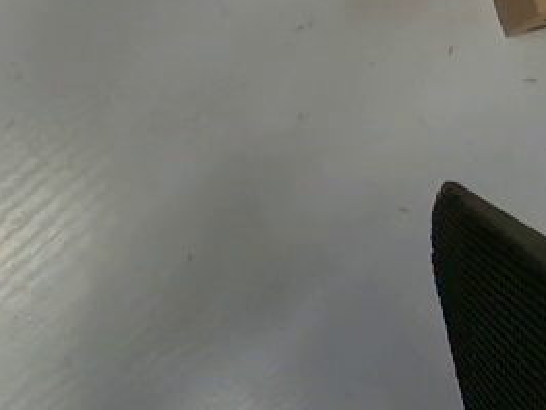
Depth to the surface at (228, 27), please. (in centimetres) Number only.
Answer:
29.6
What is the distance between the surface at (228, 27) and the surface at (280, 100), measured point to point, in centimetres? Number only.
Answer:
3.3
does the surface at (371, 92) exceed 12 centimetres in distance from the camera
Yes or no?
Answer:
Yes.
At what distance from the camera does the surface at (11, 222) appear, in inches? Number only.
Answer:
11.0
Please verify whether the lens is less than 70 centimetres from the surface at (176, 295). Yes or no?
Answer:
Yes.
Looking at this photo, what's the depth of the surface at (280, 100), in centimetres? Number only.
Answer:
29.7
